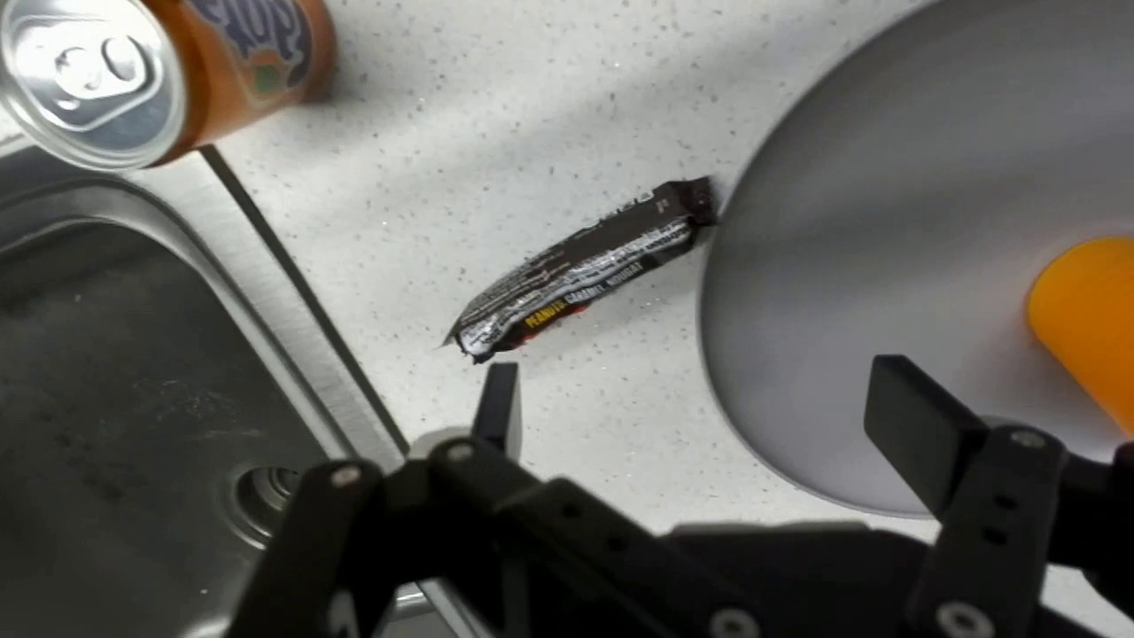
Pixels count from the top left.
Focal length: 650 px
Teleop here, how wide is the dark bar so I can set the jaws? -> 3.0 cm
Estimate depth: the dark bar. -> 27.2 cm
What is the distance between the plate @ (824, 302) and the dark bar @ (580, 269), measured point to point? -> 11.8 cm
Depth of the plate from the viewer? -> 30.1 cm
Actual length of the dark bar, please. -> 13.4 cm
